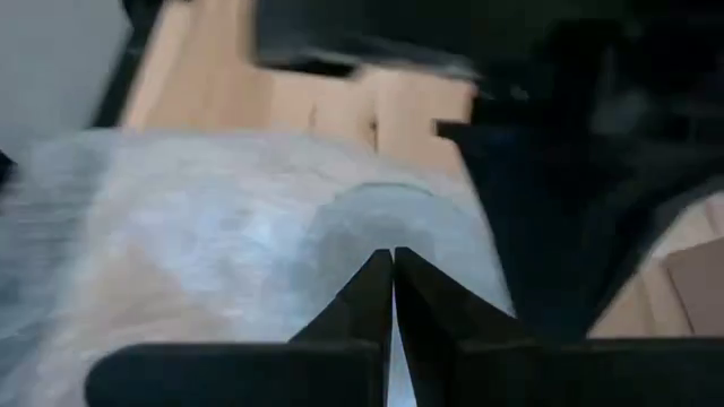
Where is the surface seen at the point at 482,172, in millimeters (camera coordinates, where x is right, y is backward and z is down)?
(36, -111, -10)

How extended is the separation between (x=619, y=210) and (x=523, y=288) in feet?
0.112

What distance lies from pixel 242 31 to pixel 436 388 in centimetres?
33.1

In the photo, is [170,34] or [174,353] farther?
[170,34]

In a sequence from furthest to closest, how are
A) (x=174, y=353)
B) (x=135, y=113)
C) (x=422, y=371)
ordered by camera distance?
(x=135, y=113) → (x=422, y=371) → (x=174, y=353)

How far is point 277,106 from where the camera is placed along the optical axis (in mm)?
290

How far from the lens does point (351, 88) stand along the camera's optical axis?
1.042 ft

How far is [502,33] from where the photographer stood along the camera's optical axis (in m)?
0.080

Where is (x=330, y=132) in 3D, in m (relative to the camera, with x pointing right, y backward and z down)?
(-0.025, -0.292, -0.057)

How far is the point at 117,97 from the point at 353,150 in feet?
0.572

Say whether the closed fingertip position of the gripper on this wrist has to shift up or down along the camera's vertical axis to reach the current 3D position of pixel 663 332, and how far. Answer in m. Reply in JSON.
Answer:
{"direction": "down", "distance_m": 0.082}

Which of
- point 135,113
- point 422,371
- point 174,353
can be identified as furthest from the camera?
point 135,113

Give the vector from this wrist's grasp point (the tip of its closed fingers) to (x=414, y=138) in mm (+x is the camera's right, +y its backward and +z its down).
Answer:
(34, -201, -75)

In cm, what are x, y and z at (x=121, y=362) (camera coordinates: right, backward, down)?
(-2.3, -3.4, 1.5)

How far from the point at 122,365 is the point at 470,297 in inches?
2.28

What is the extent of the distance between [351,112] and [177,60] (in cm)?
14.2

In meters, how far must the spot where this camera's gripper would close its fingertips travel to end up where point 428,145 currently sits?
0.217

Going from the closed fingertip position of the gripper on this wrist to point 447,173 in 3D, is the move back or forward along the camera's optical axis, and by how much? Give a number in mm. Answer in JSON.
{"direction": "forward", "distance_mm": 190}

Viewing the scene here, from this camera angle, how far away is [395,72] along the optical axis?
340 millimetres

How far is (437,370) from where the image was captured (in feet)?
0.213

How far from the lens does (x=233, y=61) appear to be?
0.980 ft

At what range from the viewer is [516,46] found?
8.1cm

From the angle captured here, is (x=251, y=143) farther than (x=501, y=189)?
Yes

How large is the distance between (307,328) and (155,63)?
0.294m

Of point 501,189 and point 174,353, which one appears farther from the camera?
point 501,189

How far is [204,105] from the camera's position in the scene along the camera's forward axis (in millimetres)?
274

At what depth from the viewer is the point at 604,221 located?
95mm
